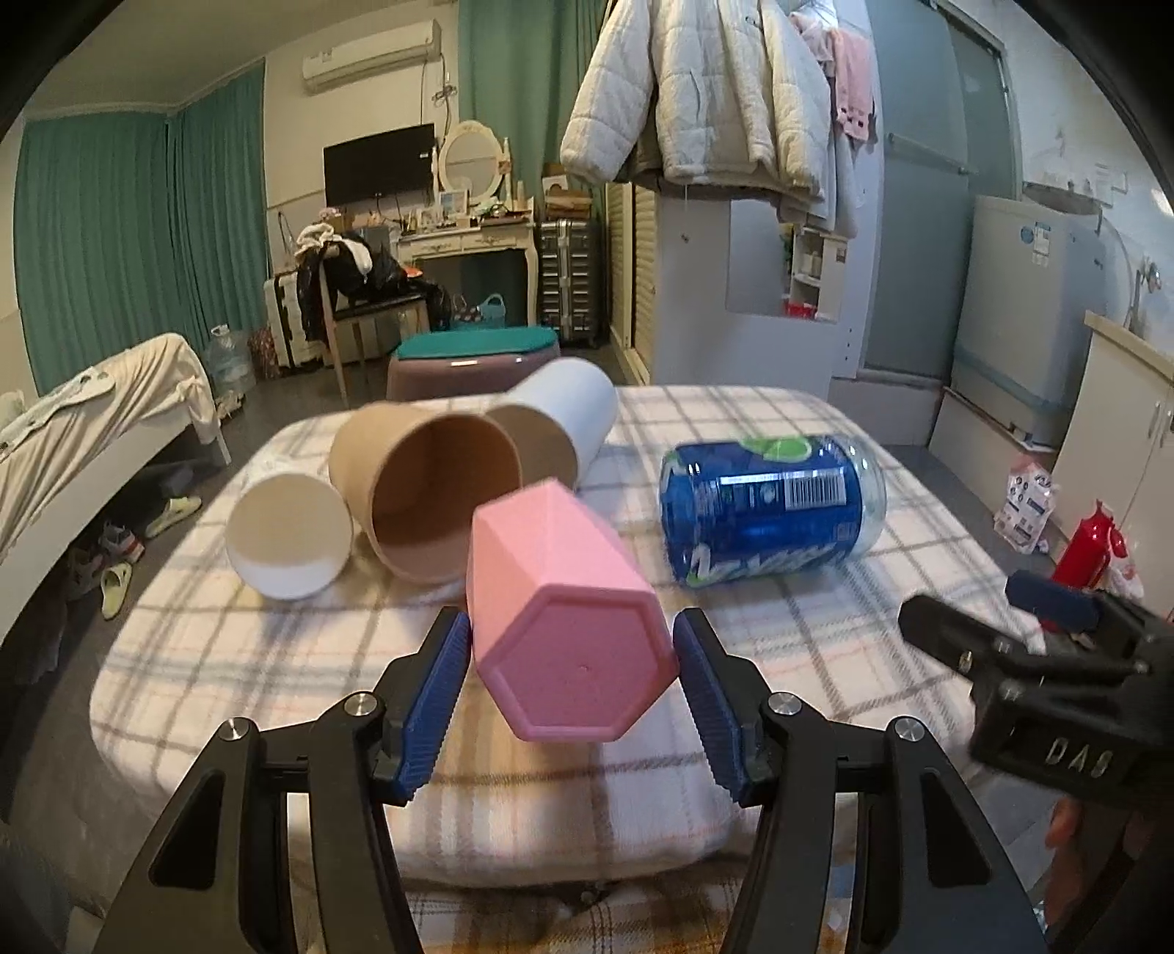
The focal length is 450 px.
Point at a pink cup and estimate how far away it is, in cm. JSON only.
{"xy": [572, 647], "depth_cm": 10.2}
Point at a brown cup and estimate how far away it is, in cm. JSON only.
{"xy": [413, 472], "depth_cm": 27.5}
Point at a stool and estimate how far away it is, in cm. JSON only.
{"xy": [442, 362], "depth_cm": 73.2}
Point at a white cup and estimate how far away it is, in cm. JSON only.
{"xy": [287, 534], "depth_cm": 20.7}
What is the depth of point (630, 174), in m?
0.859
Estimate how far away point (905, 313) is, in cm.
115.2
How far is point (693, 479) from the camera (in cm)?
18.9
